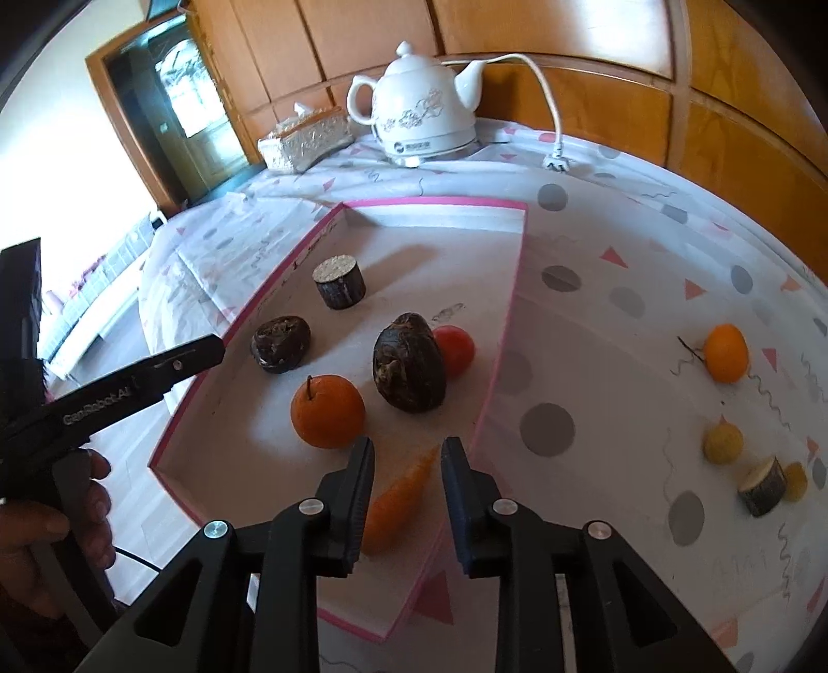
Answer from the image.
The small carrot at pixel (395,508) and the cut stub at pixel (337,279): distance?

15.1 centimeters

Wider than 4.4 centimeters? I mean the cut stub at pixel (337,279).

no

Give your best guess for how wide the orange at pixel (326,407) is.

3.8 centimeters

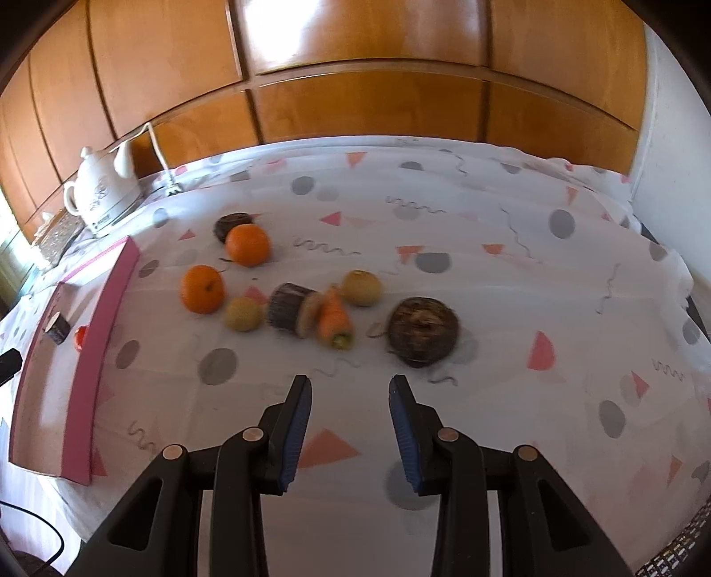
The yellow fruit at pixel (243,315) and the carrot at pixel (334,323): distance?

6.5 centimeters

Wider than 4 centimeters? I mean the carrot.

no

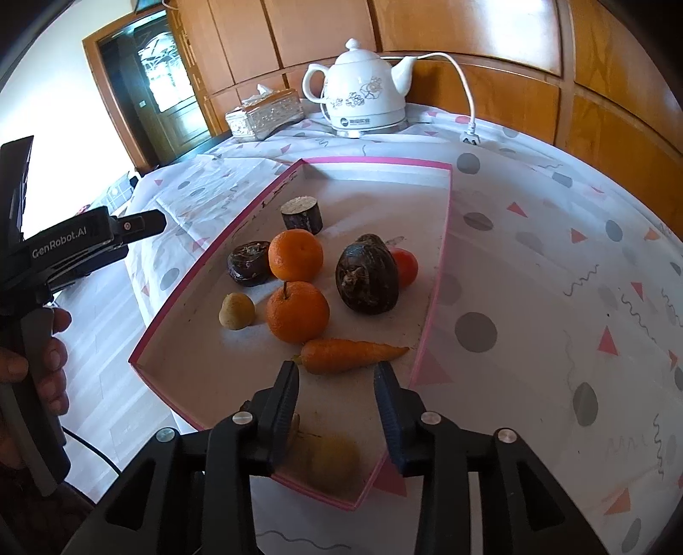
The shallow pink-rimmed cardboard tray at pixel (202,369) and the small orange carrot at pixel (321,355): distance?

9.5 centimeters

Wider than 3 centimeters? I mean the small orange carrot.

no

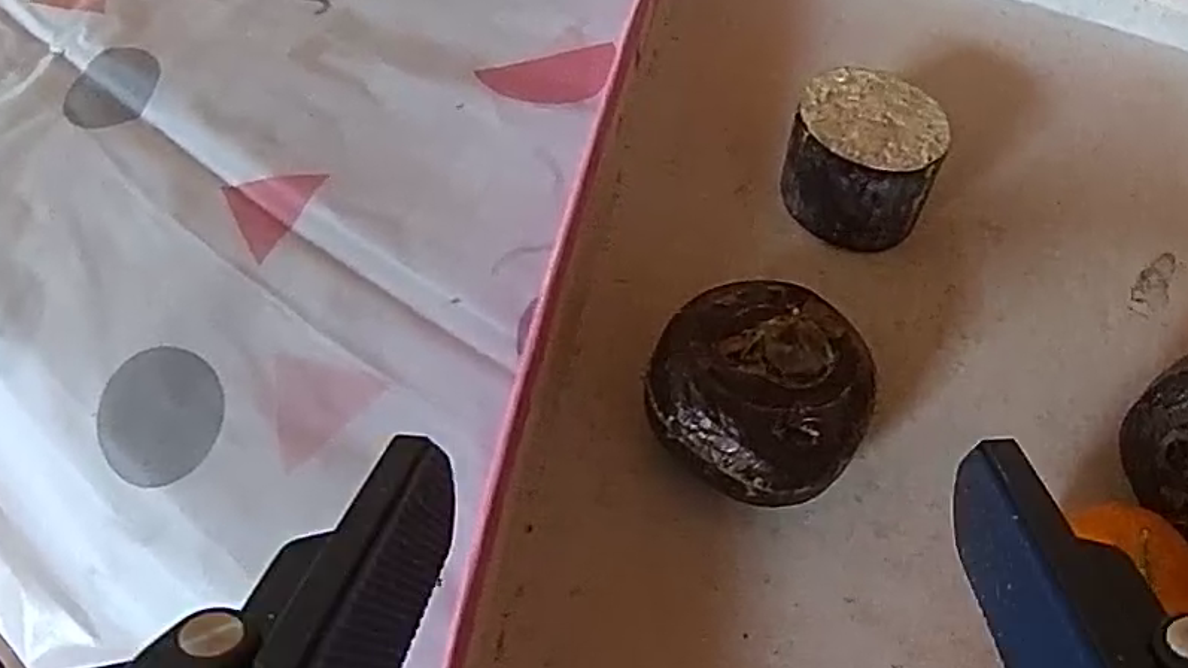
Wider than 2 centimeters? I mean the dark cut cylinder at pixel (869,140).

yes

